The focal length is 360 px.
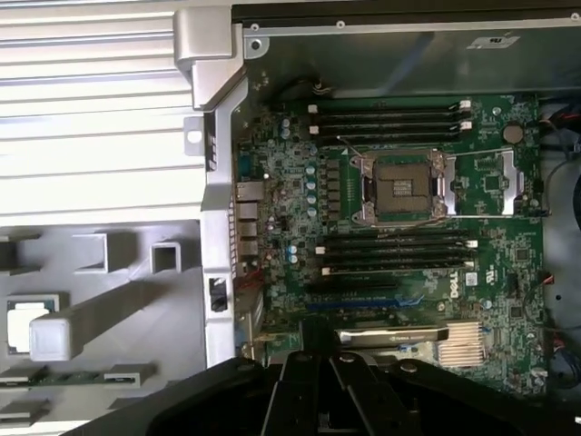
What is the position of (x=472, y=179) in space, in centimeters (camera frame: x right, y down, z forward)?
(18.6, -4.4, 36.3)

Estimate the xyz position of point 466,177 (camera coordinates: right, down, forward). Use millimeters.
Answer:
(180, -45, 363)

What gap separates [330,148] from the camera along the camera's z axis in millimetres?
362

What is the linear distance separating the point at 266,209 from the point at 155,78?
0.591ft

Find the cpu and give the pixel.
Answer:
(26, 319)

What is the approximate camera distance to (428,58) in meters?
0.27

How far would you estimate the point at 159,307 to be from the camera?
37.3 centimetres

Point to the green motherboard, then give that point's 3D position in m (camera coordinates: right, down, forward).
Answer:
[403,186], at (0.114, -0.036, 0.358)

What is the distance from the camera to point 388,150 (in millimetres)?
360

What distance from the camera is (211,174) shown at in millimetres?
225

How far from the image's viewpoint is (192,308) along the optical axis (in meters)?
0.37

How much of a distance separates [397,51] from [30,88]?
37.1cm

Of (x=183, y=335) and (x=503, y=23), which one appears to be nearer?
(x=503, y=23)

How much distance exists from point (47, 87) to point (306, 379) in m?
0.42

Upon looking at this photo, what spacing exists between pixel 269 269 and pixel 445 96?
0.819ft

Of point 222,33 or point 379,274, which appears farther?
point 379,274

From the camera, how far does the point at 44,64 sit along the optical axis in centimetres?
37.2

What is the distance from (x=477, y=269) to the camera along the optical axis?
1.195ft
